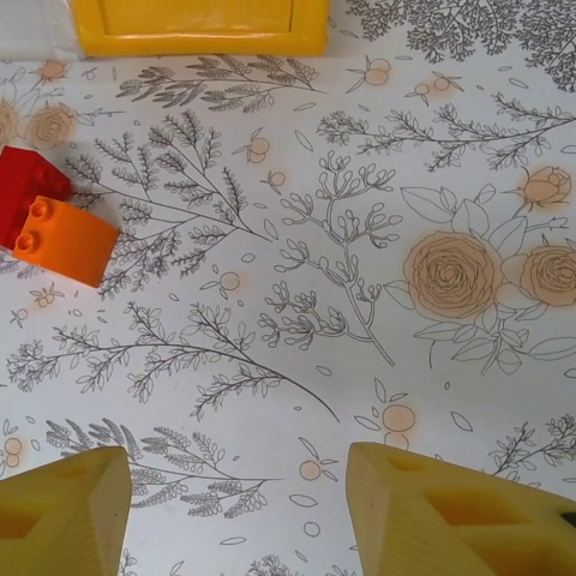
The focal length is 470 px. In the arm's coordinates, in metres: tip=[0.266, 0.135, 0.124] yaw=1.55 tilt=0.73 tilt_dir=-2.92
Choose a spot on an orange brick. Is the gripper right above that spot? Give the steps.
Orange brick: pixel (67, 238)
Where the gripper would land: (290, 437)
Error right in the picture: about -0.095 m
Error up in the picture: about 0.090 m
Picture right, in the arm's axes = (cos(yaw), sin(yaw)) = (cos(1.55), sin(1.55)) = (0.021, 1.000)
Picture up, in the arm's axes = (-sin(yaw), cos(yaw)) = (-1.000, 0.021)
Move = error right * picture right + error up * picture up = -0.095 * (0.021, 1.000) + 0.090 * (-1.000, 0.021) = (-0.092, -0.093) m
Goal = tip + move = (0.266, 0.135) + (-0.092, -0.093) = (0.174, 0.042) m
Length of the move = sqrt((-0.092)^2 + (-0.093)^2) = 0.131 m
Lined up (within 0.02 m)? 0.131 >= 0.02, so no
